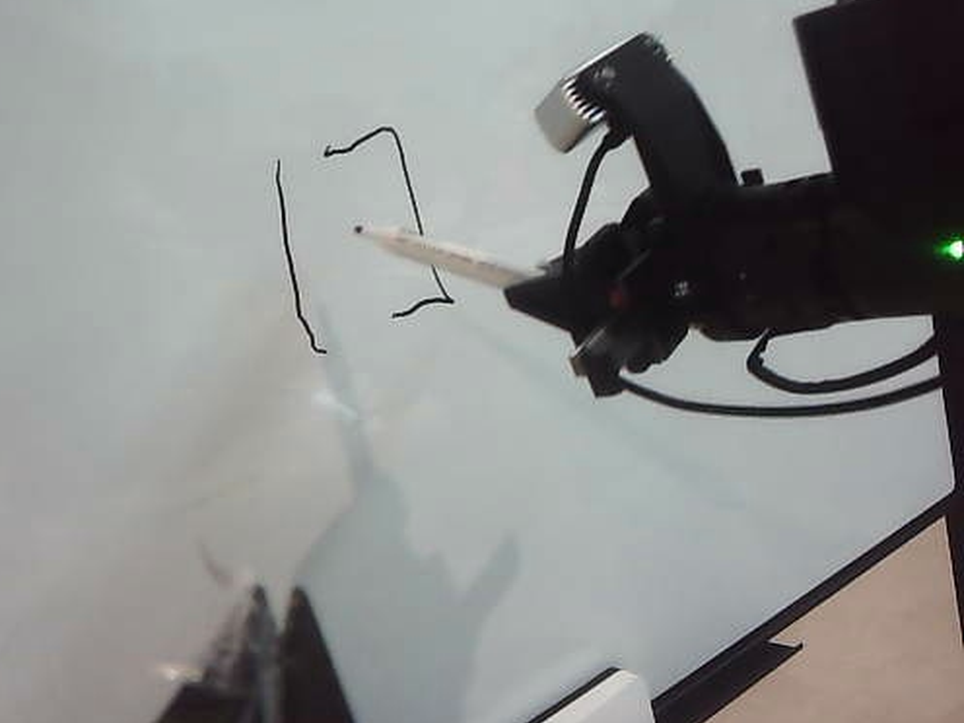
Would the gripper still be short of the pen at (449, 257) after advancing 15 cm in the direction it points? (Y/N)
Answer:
Y.
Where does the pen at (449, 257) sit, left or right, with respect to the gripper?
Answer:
Pretty sure it's right.
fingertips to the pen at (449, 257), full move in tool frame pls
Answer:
You'd move 5.4 cm to the right, 14.3 cm down and 34.6 cm forward.
